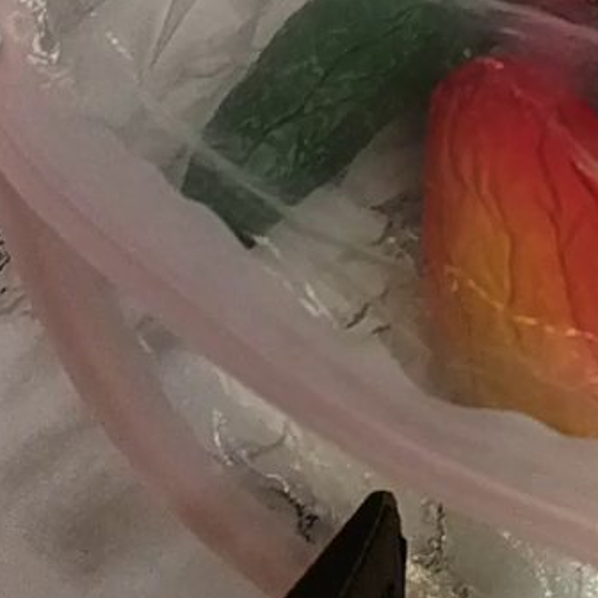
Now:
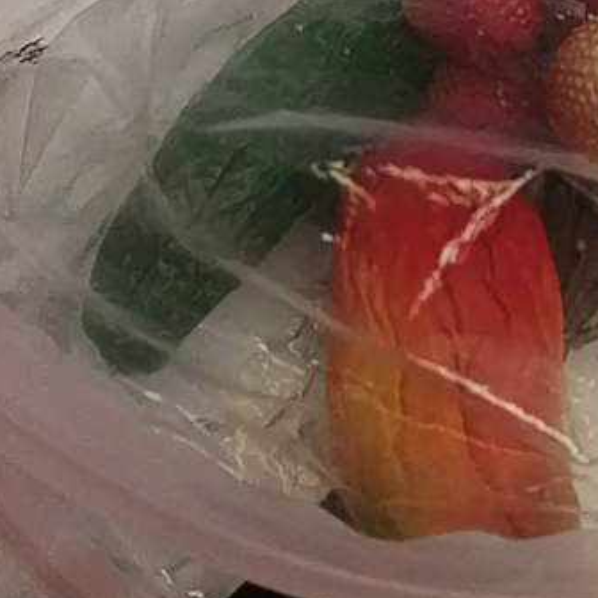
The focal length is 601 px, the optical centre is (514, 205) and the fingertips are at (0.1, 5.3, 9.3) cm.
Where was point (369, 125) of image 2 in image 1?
[466, 39]
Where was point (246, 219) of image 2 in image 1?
[343, 117]
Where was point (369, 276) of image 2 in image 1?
[476, 162]
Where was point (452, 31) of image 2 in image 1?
out of view
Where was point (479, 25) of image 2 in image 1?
out of view
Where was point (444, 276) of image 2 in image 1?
[544, 165]
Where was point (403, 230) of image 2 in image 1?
[507, 122]
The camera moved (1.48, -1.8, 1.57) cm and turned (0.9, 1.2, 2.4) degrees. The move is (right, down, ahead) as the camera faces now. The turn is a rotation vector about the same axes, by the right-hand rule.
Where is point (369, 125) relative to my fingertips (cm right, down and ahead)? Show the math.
Same point in image 1: (466, 39)
Lens distortion: small
Corrected for the turn = (466, 39) rotated by (-0.9, -1.2, -2.4) degrees = (447, 51)
Shift in x = 447 − 369 = 78 px
Pixels from centre = 447 − 514 = -67 px
Depth = (focal length × move right − pixels from centre × move ahead) ÷ shift = (601 × 1.48 − (-67) × 1.57) ÷ 78 = (889.48 − (-105.19)) ÷ 78 = 994.67 ÷ 78 = 12.8 cm
Right of the camera = (x − centre x) × depth ÷ focal length = (369 − 514) × 12.8 ÷ 601 = -3.1 cm
Down from the camera = (y − centre y) × depth ÷ focal length = (125 − 205) × 12.8 ÷ 601 = -1.7 cm
Offset = (right, down, depth) − fingertips = (-3.1, -1.7, 12.8) − (0.1, 5.3, 9.3) = (-3.2, -7.0, 3.5) cm
Is that point where the fingertips would close? no
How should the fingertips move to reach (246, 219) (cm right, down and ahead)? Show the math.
Same point in image 1: (343, 117)
Lens distortion: too large to triangulate
Depth ≈ 12.3 cm
Right of the camera ≈ -5.9 cm
Down from the camera ≈ 0.3 cm
Offset = (right, down, depth) − fingertips = (-5.9, 0.3, 12.3) − (0.1, 5.3, 9.3) = (-6.0, -5.0, 3.0) cm
Is that point where the fingertips would close? no
